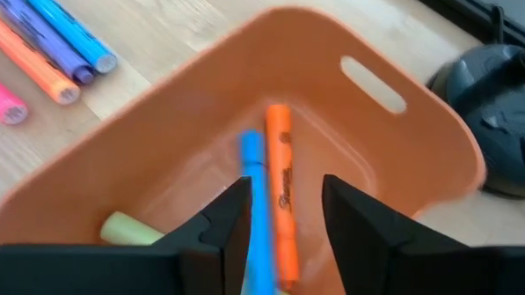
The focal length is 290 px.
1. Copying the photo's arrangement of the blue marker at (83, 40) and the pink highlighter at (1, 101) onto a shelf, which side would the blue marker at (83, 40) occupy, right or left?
Right
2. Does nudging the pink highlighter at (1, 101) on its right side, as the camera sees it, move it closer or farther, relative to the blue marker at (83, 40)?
Farther
